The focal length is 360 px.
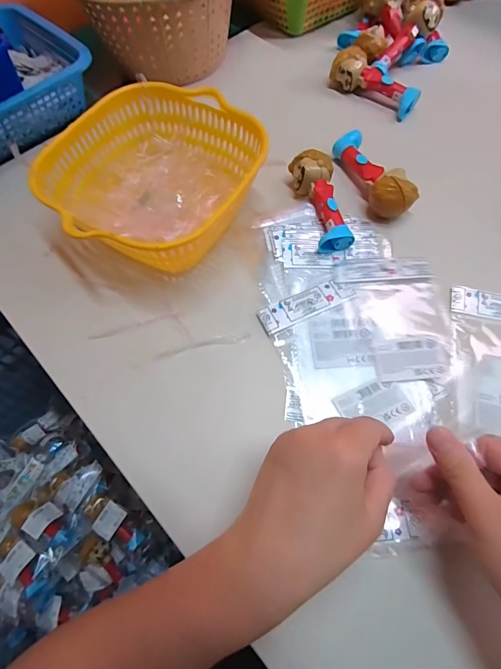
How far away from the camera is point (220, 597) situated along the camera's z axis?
19.8cm

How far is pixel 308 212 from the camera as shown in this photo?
0.402m

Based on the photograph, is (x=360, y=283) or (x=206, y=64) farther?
(x=206, y=64)

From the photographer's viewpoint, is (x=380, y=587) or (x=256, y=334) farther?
(x=256, y=334)

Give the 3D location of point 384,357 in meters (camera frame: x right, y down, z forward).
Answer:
(0.123, 0.021, 0.330)

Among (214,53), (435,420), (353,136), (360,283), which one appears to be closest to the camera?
(435,420)

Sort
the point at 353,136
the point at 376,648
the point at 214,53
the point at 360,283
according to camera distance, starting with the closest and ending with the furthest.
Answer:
the point at 376,648 → the point at 360,283 → the point at 353,136 → the point at 214,53

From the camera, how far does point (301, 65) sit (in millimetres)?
566

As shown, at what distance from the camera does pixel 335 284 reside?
365mm

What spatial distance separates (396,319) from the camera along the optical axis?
0.345 meters

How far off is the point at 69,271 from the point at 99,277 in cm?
3.4

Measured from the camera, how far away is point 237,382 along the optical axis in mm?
329

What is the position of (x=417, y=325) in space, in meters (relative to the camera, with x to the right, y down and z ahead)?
(0.159, -0.009, 0.342)

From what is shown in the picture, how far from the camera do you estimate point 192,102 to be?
15.28 inches

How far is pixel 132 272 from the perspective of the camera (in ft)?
1.251

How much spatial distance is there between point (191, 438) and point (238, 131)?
0.314 meters

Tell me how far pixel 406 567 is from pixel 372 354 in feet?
0.548

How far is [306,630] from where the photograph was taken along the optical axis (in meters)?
0.257

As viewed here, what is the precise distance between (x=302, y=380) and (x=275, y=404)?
0.034 m

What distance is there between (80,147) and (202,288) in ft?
0.634

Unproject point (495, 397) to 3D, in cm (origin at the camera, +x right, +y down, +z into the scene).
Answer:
(21.8, 5.6, 32.1)

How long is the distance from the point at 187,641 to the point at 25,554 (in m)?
0.589

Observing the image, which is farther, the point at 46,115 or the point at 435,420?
the point at 46,115
